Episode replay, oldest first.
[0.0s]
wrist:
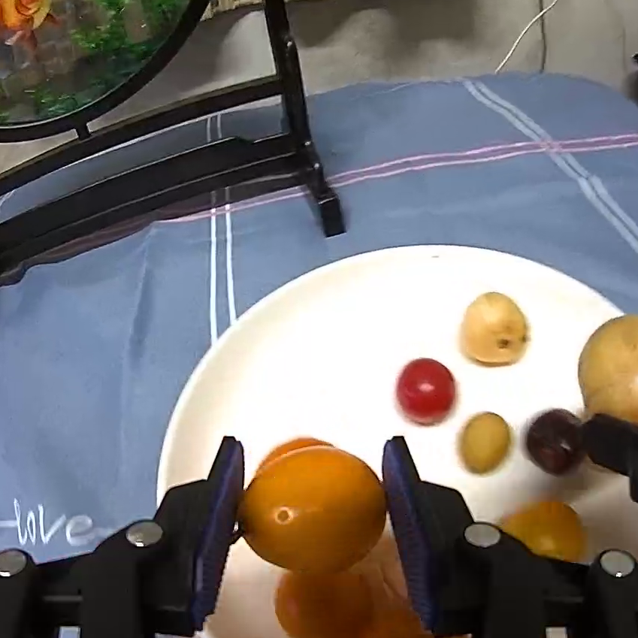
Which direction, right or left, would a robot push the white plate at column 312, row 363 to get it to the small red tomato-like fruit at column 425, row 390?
Right.
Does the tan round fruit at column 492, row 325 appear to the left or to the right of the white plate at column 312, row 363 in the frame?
Right.
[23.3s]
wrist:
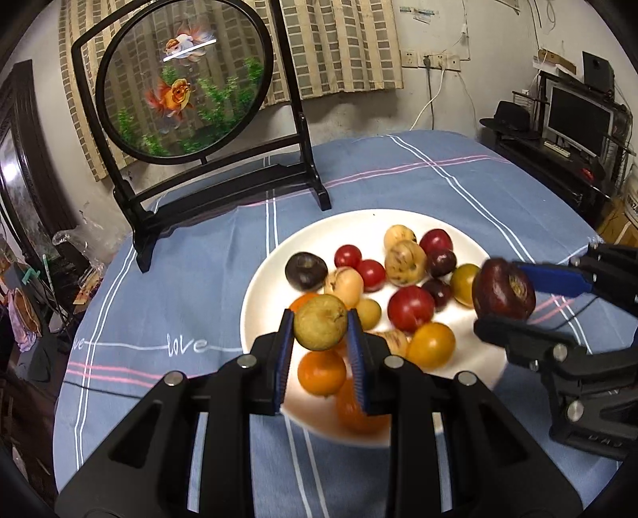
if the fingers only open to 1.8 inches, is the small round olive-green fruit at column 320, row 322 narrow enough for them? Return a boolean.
True
